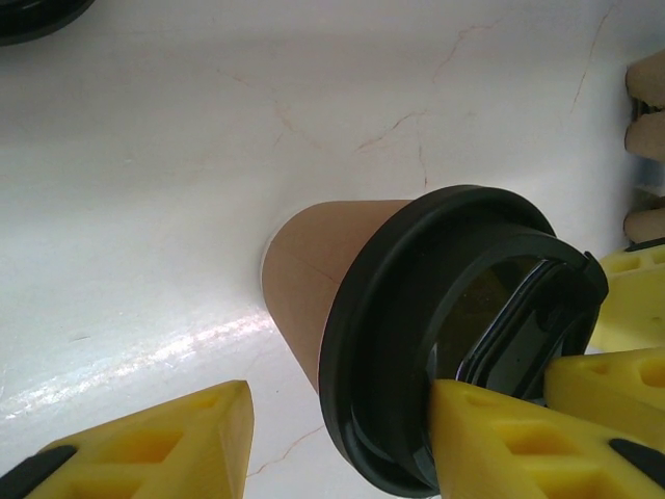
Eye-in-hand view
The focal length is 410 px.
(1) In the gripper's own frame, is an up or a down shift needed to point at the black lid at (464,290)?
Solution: up
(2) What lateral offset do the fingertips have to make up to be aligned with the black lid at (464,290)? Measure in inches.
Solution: right by 1.1
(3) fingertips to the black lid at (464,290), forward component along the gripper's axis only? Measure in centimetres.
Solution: 0.7
